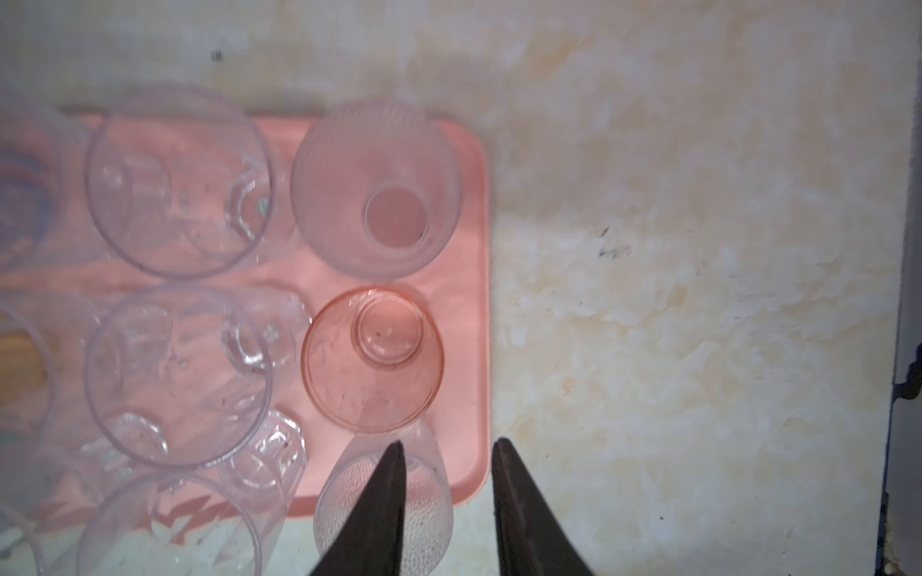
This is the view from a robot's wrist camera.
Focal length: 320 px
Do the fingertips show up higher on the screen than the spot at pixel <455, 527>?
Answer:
Yes
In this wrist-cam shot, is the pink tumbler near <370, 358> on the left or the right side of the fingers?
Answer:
Left
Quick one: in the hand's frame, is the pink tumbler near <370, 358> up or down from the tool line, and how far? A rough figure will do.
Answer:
78 millimetres down
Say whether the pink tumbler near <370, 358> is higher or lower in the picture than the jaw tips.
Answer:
Higher
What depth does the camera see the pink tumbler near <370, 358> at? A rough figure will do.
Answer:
247 millimetres
